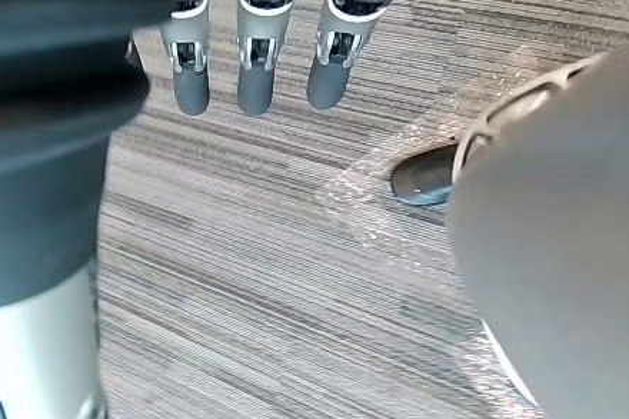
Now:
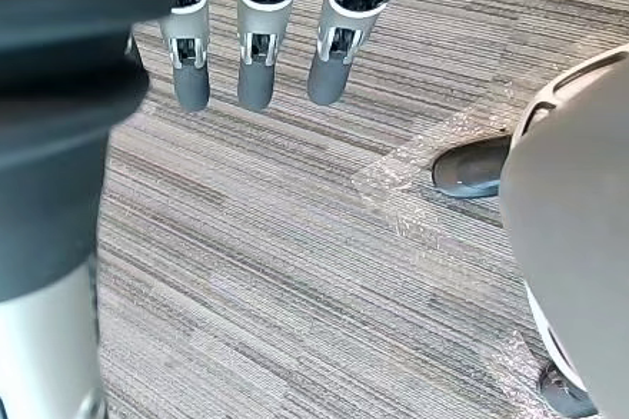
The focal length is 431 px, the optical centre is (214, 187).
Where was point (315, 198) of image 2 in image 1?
[281, 215]
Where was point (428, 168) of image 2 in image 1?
[386, 178]
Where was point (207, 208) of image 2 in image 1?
[175, 233]
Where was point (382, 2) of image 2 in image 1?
on the gripper
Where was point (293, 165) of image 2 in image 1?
[258, 184]
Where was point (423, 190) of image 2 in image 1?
[384, 201]
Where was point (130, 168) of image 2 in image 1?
hidden
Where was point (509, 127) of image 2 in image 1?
[457, 136]
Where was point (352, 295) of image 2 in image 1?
[326, 309]
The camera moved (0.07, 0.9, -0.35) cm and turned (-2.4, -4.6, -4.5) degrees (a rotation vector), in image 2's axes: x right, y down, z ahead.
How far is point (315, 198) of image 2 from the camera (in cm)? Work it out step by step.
Same point in image 1: (281, 215)
Lens distortion: small
Corrected for the turn = (281, 215) rotated by (2.4, 4.6, 4.5) degrees = (315, 204)
Shift in y = 204 - 198 = 6 px, too small to triangulate
Depth ~ 58.8 cm
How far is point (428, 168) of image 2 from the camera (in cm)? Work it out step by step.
Same point in image 1: (386, 178)
Lens distortion: small
Corrected for the turn = (386, 178) rotated by (2.4, 4.6, 4.5) degrees = (429, 175)
Shift in y = 175 - 168 = 7 px, too small to triangulate
Depth ~ 53.3 cm
